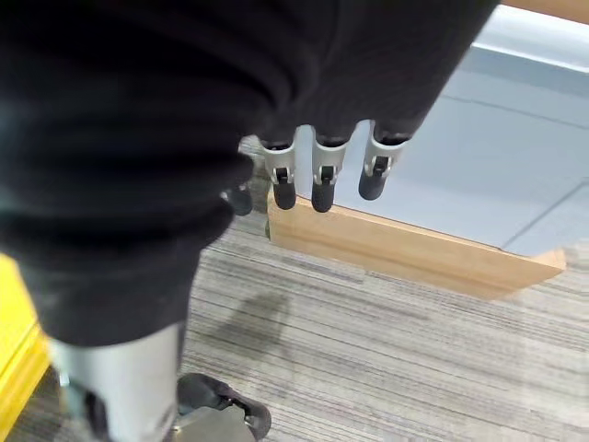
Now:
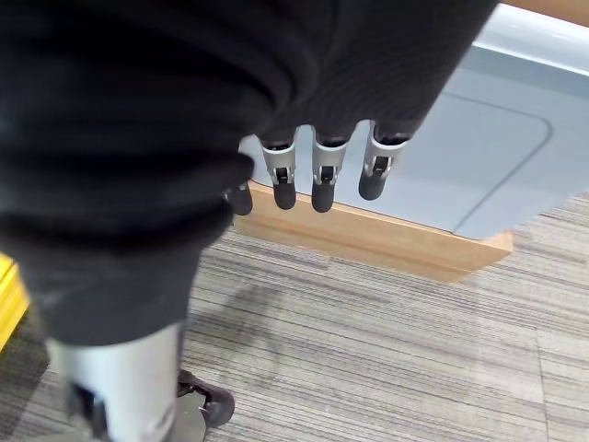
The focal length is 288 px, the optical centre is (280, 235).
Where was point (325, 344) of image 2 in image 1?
[363, 361]
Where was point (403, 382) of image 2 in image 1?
[444, 404]
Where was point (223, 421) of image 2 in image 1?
[260, 436]
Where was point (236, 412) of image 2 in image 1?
[272, 428]
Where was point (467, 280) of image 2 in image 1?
[510, 298]
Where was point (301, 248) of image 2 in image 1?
[335, 261]
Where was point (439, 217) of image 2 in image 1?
[488, 234]
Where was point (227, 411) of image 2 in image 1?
[265, 426]
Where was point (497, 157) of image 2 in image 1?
[560, 175]
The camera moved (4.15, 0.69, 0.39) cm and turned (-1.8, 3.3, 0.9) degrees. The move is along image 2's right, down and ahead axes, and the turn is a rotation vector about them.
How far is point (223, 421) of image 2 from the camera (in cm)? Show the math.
Same point in image 1: (260, 436)
Lens distortion: small
With the camera's turn undone = (260, 436) rotated by (1.8, -3.3, -0.9) degrees = (247, 424)
Disparity in x = 247 − 223 = 24 px
Pixels from centre = 247 − 280 = -33 px
Depth = (focal length × move right − pixels from centre × move ahead) ÷ disparity = (288 × 4.15 − (-33) × 0.39) ÷ 24 = (1195.2 − (-12.87)) ÷ 24 = 1208.07 ÷ 24 = 50.3 cm
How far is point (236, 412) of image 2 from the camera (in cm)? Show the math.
Same point in image 1: (272, 428)
Lens distortion: small
With the camera's turn undone = (272, 428) rotated by (1.8, -3.3, -0.9) degrees = (259, 416)
Disparity in x = 259 − 236 = 23 px
Pixels from centre = 259 − 280 = -21 px
Depth = (focal length × move right − pixels from centre × move ahead) ÷ disparity = (288 × 4.15 − (-21) × 0.39) ÷ 23 = (1195.2 − (-8.19)) ÷ 23 = 1203.39 ÷ 23 = 52.3 cm
